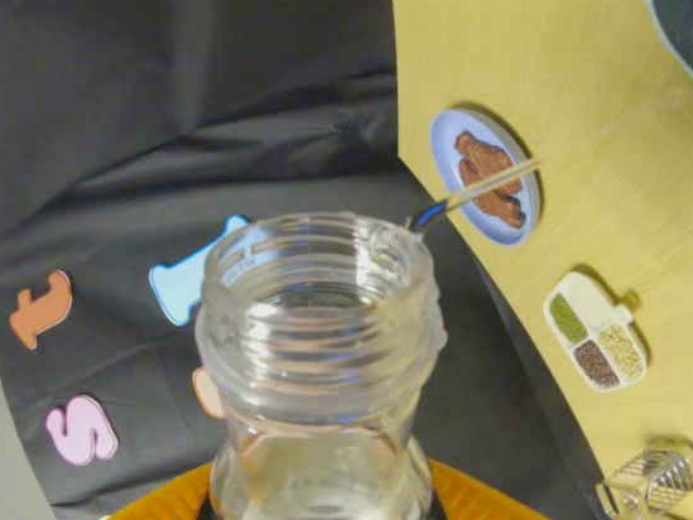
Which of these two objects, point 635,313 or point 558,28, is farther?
point 635,313

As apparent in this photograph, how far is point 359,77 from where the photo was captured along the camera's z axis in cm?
103.4

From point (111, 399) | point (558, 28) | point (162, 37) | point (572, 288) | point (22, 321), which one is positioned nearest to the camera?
point (558, 28)

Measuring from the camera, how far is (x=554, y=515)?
0.57 m

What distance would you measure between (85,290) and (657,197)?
1.21 m

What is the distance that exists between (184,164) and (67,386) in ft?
2.48

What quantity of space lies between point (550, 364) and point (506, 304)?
0.665ft

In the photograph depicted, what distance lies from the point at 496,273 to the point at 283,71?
76.9cm

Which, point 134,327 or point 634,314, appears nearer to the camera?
point 634,314

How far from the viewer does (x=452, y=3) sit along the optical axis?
1.190 feet

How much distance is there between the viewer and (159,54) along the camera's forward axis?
0.77m

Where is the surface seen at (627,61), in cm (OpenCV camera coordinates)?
(20.2, -17.2, 21.2)

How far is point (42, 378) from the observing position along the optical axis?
901mm

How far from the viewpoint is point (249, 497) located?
8.8 cm

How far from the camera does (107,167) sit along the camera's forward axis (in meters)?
1.03

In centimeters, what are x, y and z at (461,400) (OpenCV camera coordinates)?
(21.6, 29.3, 70.4)

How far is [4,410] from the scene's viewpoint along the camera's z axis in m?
1.01

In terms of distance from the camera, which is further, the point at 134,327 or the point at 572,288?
the point at 134,327

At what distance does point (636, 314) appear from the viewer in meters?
0.33

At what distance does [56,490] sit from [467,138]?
1345mm

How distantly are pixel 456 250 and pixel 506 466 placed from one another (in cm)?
49.5

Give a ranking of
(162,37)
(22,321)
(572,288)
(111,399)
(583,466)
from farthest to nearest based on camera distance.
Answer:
(22,321) → (111,399) → (162,37) → (583,466) → (572,288)

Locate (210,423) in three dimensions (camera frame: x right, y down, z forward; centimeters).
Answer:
(-28.4, 38.6, 76.7)
